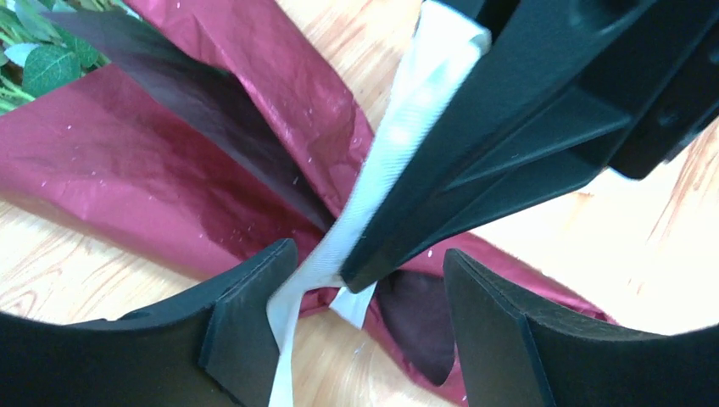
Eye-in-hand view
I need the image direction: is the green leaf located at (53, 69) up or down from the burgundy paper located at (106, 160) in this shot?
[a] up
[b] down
[a] up
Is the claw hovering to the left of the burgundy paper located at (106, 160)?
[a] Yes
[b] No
[b] No
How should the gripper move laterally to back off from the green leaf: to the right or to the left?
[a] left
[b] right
[b] right
